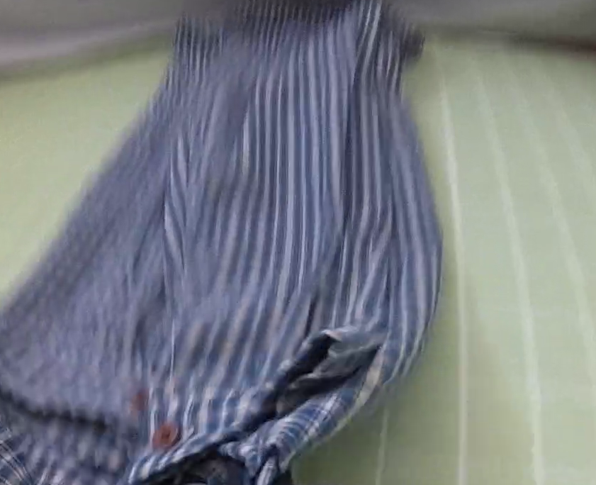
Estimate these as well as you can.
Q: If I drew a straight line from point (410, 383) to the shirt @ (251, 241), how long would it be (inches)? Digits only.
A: 5
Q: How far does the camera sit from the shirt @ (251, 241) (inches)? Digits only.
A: 12
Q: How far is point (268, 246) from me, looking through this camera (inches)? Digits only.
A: 12
